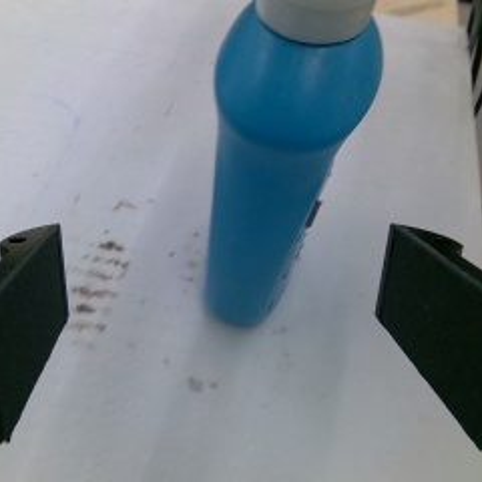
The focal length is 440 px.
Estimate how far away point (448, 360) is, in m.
0.082
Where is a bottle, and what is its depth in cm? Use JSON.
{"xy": [298, 69], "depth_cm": 13.6}
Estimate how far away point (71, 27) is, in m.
0.406
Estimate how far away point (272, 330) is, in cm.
25.9
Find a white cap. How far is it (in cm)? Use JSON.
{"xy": [318, 23], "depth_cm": 12.8}
